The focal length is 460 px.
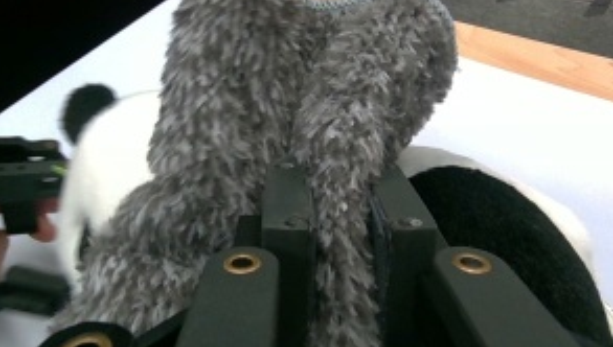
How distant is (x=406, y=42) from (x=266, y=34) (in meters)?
0.033

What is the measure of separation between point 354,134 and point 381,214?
0.019 metres

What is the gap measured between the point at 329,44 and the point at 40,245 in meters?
0.297

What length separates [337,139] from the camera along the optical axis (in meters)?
0.093

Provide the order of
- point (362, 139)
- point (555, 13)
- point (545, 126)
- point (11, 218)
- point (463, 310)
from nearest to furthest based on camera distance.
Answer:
point (463, 310) < point (362, 139) < point (11, 218) < point (545, 126) < point (555, 13)

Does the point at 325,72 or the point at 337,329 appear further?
the point at 325,72

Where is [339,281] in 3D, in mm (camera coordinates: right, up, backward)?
(6, -19, -81)

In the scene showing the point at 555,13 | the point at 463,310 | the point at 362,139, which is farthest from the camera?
the point at 555,13

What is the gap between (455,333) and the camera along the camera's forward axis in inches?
2.47

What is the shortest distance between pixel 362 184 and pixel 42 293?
0.170 meters

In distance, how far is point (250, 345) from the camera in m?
0.055

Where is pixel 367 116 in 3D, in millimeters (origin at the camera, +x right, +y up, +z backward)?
(13, 12, -95)

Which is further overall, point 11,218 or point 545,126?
point 545,126

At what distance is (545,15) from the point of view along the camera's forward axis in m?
1.369

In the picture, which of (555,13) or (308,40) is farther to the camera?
(555,13)

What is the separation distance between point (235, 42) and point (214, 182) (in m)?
0.032

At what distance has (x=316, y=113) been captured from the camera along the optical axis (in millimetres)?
98

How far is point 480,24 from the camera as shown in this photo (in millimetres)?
1396

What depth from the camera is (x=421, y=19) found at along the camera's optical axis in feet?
0.364

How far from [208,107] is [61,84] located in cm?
41.7

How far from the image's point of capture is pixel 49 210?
258mm

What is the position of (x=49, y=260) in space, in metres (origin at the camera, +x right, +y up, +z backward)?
(-0.178, -0.060, -0.309)

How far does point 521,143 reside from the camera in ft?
0.975
